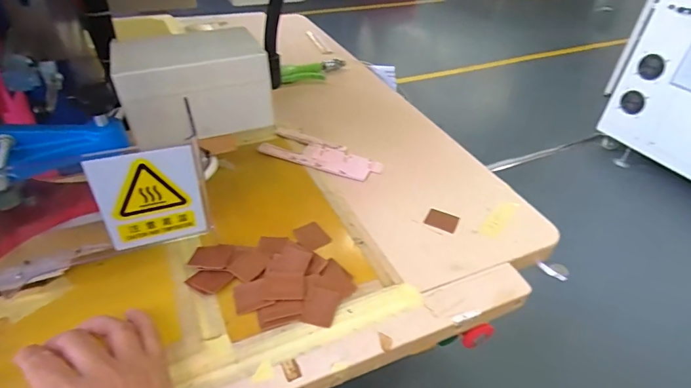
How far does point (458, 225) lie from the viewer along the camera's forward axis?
530 mm

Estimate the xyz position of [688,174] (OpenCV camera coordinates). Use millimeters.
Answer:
(1524, -86, 1860)

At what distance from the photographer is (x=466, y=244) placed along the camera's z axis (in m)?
0.504

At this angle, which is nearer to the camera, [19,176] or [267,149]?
[19,176]

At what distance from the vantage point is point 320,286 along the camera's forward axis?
0.433m

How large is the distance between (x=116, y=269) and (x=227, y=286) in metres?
0.117

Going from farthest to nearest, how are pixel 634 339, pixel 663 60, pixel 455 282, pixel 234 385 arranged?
pixel 634 339 > pixel 663 60 > pixel 455 282 > pixel 234 385

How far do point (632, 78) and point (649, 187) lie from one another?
54.5cm

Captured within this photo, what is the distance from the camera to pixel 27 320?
1.282 feet

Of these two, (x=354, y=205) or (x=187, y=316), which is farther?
(x=354, y=205)

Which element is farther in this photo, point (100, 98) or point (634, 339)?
point (634, 339)

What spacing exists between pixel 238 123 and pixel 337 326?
23.9cm

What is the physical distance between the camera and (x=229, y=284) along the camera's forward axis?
430 millimetres

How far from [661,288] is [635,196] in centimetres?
48.5

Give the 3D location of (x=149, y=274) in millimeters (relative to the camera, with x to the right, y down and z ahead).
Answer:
(-208, 86, 443)

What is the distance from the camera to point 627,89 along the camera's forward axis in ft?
6.359

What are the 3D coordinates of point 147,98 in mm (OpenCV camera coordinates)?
(-184, -88, 388)

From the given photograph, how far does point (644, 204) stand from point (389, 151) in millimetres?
2032

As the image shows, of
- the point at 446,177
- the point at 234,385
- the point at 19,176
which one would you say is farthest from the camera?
the point at 446,177

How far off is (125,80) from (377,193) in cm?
32.3

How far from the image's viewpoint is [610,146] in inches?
83.27

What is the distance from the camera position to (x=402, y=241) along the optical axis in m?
0.506

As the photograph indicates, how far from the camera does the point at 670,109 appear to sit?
1836 millimetres
